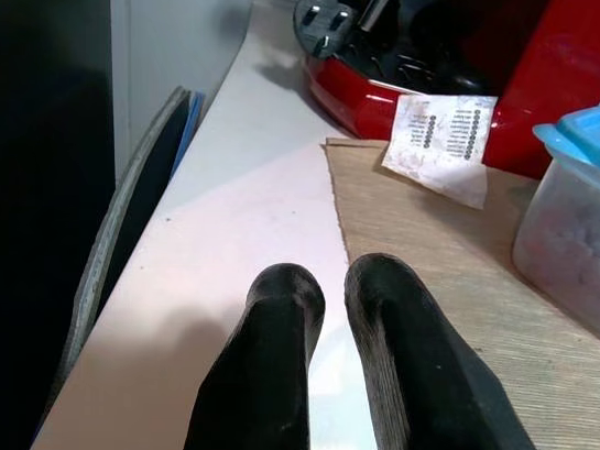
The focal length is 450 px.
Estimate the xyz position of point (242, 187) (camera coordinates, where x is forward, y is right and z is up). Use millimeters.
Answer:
(261, -33, 22)

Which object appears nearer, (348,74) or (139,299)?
(139,299)

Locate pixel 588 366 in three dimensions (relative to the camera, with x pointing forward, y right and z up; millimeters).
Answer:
(209, 135, -66)

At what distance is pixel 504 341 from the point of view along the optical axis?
0.209 m

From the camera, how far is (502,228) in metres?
0.292

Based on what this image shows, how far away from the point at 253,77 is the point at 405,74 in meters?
0.130

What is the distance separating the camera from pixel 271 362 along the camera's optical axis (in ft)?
0.220

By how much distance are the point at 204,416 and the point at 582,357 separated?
21.6cm

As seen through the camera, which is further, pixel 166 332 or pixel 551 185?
pixel 551 185

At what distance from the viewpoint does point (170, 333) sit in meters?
0.172

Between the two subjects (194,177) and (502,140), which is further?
(502,140)

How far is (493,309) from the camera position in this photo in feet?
0.746

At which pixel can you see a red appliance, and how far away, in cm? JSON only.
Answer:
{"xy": [456, 84], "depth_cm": 36.4}

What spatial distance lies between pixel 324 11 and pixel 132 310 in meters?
0.301

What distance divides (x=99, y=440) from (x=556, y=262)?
23.0 cm

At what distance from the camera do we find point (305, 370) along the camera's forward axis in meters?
0.069

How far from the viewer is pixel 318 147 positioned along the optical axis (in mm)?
323

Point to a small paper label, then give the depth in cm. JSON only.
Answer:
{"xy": [439, 143], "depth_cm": 33.8}

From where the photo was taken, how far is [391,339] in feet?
0.234
